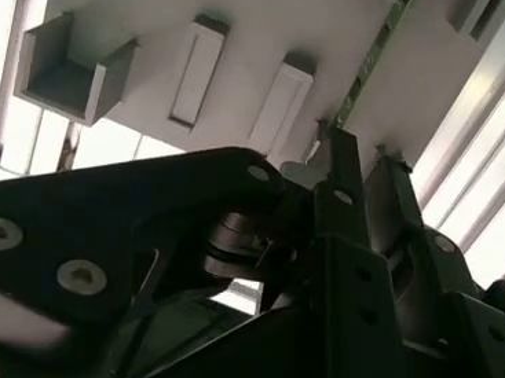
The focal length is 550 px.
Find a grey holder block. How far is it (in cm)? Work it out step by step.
Pixel: (54, 81)
Edges: (22, 45), (123, 89)
Apparent size = sqrt((123 - 22)**2 + (89 - 45)**2) = 110 px
Actual size ~ 4.9 cm
Distance from the camera = focal length * actual size / apparent size = 550 * 4.9 / 110 = 24.5 cm
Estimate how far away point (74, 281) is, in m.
0.072
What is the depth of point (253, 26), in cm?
26.8
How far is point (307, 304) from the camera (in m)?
0.094
